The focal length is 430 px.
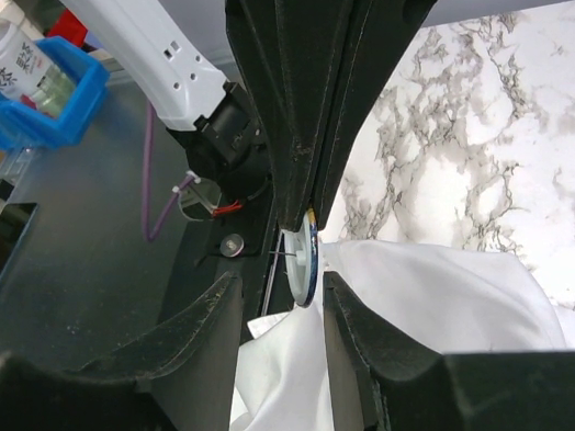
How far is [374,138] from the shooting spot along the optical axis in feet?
1.71

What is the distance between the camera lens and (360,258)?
0.27 m

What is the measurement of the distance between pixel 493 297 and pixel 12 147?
2.803 ft

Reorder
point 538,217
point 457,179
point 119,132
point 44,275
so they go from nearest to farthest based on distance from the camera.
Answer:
1. point 538,217
2. point 457,179
3. point 44,275
4. point 119,132

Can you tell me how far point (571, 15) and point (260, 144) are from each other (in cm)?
40.7

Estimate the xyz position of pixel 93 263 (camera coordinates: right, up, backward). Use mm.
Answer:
(-258, -65, -578)

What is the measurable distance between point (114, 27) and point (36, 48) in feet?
1.46

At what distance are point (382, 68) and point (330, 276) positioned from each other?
0.210 ft

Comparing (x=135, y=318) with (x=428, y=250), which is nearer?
(x=428, y=250)

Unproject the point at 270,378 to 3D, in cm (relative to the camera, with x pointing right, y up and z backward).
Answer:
(-1.1, -10.9, -28.6)

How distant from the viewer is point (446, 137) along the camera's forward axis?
484 mm

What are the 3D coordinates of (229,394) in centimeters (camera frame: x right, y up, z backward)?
(-1.6, -5.1, -12.1)

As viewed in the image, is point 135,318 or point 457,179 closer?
point 457,179

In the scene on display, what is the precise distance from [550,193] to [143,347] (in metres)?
0.43

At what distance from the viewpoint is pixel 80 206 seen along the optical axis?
651 mm

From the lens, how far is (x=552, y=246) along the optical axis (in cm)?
38.1

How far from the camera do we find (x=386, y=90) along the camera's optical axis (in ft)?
1.82

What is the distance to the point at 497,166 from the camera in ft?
1.45

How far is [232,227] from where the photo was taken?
1.707 ft

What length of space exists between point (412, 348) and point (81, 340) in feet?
1.74

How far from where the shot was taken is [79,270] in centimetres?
58.1

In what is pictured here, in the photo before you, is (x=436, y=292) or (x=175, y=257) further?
(x=175, y=257)

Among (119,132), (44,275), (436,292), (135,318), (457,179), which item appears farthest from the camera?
(119,132)
